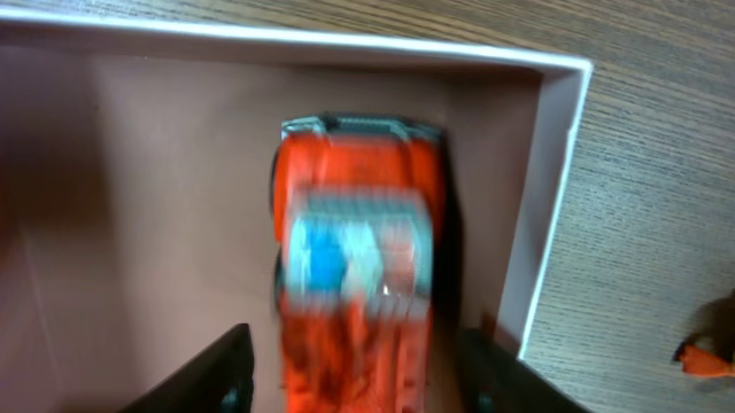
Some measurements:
- What is the distance between the camera and pixel x=709, y=114? Give it in metres.
= 0.167
- Give me the range from the camera to pixel x=588, y=278. Give it in metres.
= 0.190
- What's the range from the camera to pixel x=170, y=162? Give it in metres.
= 0.161
- Find the depth of pixel x=69, y=234. Give it in metres.
= 0.168
- Depth to pixel x=644, y=337, please. Give it in metres.
= 0.203
- Give me the direct distance from pixel x=170, y=162 to pixel x=69, y=234. Give it in metres.
= 0.060
